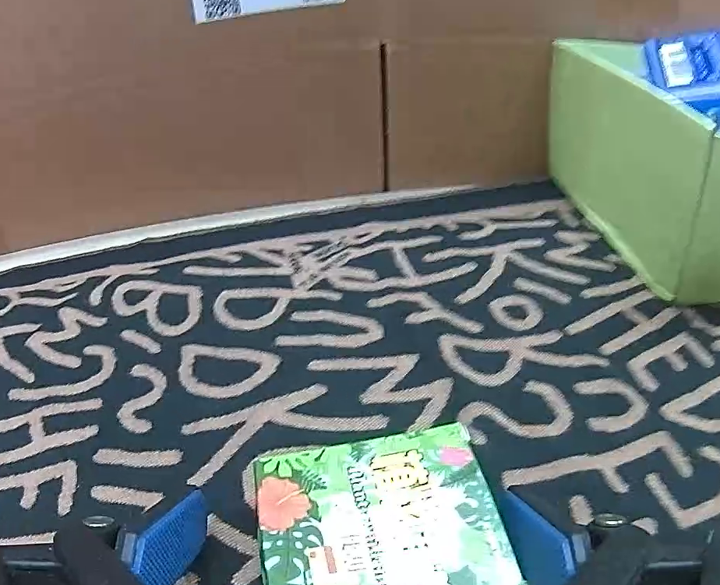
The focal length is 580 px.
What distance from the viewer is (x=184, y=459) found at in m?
0.174

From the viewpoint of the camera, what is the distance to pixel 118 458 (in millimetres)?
174

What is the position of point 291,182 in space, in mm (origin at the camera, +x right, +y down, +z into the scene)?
(-38, -63, 326)

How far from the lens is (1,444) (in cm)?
17.8

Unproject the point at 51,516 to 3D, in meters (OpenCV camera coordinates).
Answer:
(-0.097, 0.068, 0.154)

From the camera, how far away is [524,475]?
16.5cm

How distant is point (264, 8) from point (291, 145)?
79 mm

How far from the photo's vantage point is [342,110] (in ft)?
1.018

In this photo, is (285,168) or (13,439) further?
(285,168)

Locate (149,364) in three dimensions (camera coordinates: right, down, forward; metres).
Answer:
(-0.082, 0.027, 0.214)

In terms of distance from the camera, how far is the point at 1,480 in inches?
6.47

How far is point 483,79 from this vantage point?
31.5 cm

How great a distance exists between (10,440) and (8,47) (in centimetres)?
20.2

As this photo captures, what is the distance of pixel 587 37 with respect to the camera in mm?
312

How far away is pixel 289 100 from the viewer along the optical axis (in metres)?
0.301

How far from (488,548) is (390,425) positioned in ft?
0.256

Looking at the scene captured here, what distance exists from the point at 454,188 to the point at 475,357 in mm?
162

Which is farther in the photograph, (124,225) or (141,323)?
(124,225)

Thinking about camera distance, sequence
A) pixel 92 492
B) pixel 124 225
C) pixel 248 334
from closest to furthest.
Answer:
pixel 92 492 < pixel 248 334 < pixel 124 225

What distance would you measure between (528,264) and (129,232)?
0.214 metres

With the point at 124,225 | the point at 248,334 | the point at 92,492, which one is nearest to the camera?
the point at 92,492

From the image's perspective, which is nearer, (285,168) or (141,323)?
(141,323)

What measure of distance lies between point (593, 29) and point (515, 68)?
6.0 cm
